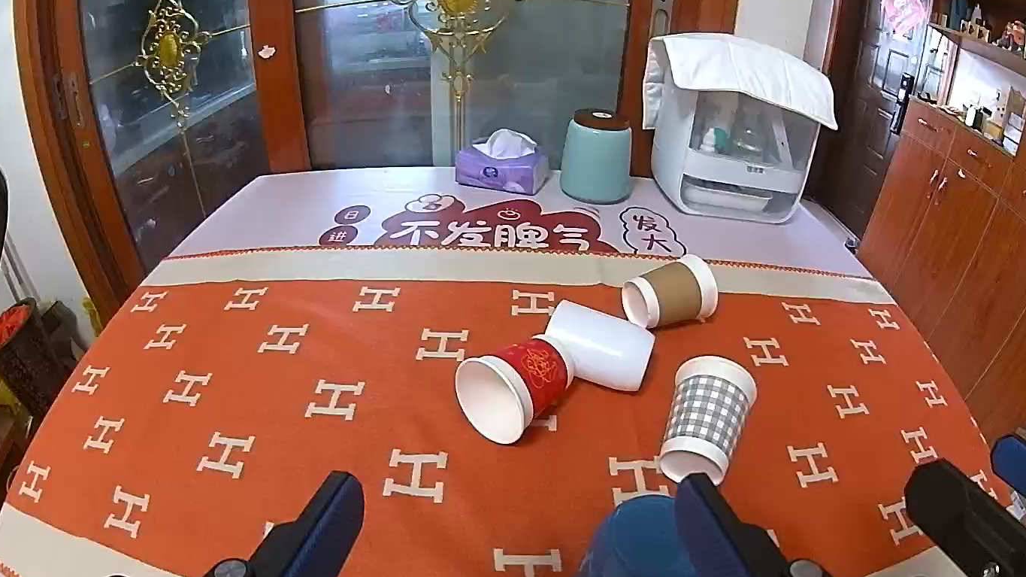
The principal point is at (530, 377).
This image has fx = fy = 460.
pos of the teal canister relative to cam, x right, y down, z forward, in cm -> (11.8, -30.8, 67.0)
